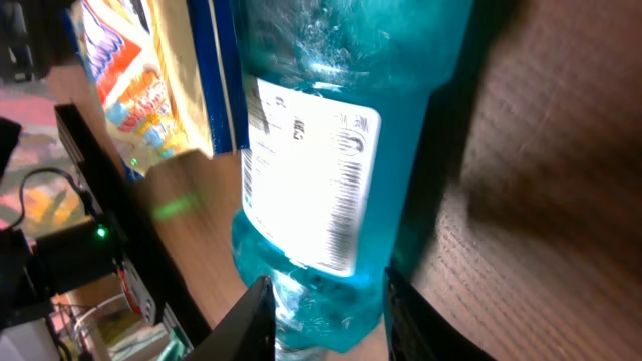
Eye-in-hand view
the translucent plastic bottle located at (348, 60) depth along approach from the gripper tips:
1.1cm
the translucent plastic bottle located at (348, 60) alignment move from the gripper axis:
0.7cm to the right, 6.5cm up
